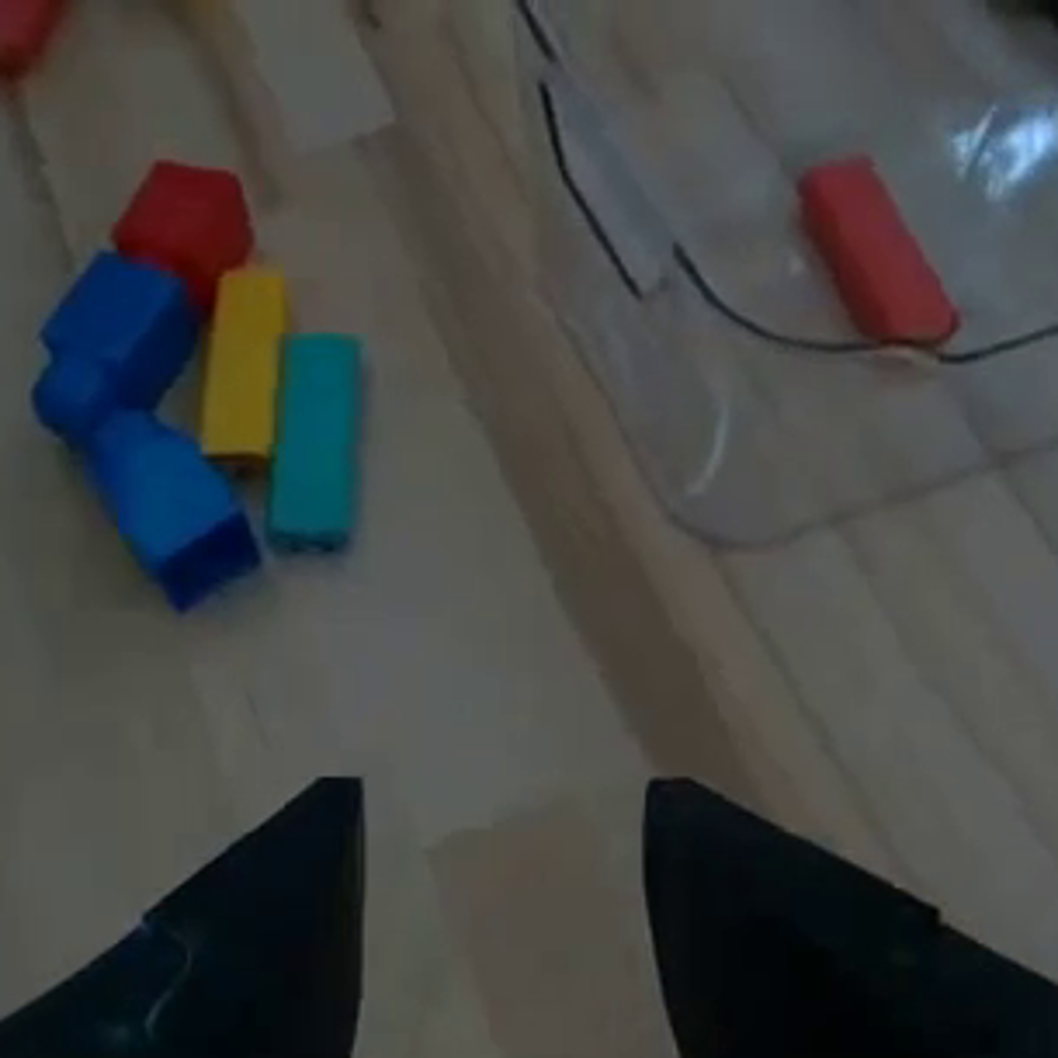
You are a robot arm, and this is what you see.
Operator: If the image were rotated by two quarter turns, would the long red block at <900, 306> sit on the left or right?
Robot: Left.
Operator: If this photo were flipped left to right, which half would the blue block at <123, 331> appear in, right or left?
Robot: Right.
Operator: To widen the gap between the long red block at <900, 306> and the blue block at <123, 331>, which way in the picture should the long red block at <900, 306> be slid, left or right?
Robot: Right.
